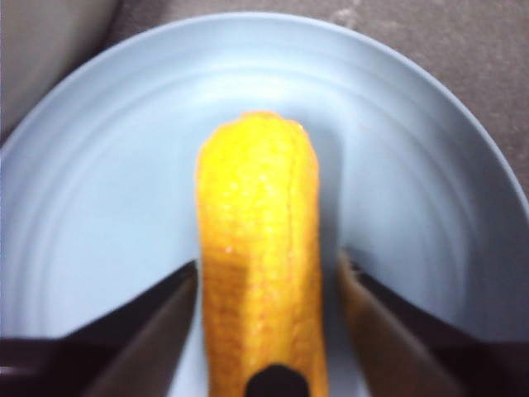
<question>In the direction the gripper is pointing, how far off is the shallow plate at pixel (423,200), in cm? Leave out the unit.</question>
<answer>1.1</answer>
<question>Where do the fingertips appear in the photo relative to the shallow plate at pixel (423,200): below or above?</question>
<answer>below</answer>
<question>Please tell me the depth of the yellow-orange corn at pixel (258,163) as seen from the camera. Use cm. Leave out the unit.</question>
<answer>11.3</answer>
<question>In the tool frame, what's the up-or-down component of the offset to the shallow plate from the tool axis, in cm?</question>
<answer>up: 2.2</answer>
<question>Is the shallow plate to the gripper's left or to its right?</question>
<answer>right</answer>
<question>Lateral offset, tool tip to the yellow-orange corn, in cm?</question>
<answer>left: 0.4</answer>
